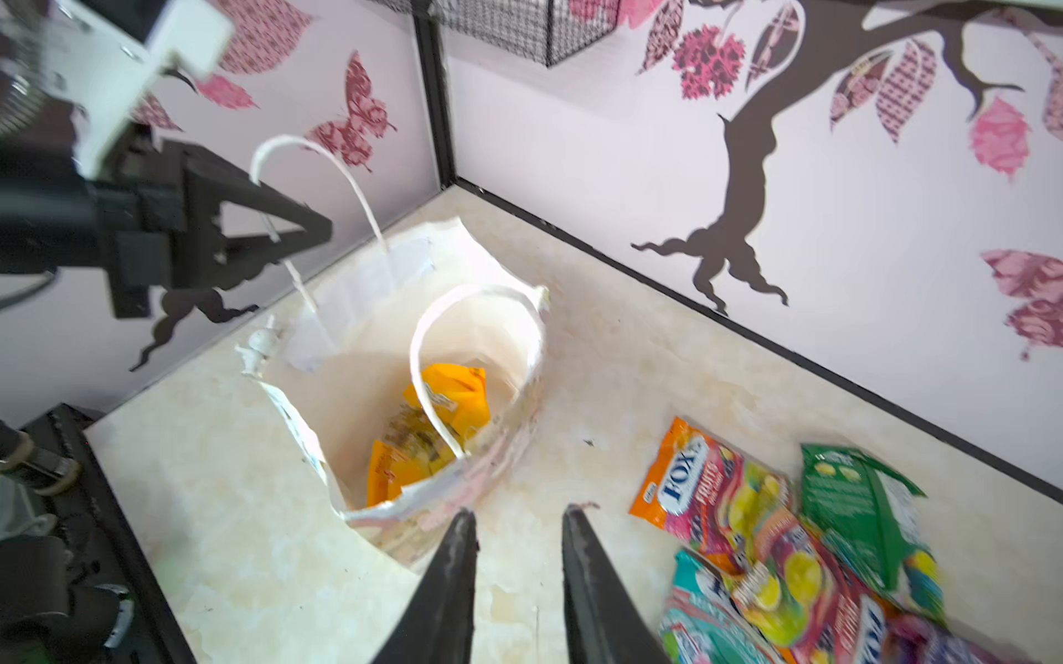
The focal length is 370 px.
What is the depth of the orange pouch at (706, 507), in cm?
41.6
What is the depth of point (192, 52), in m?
0.167
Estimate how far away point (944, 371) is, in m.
0.490
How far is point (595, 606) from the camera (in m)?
0.064
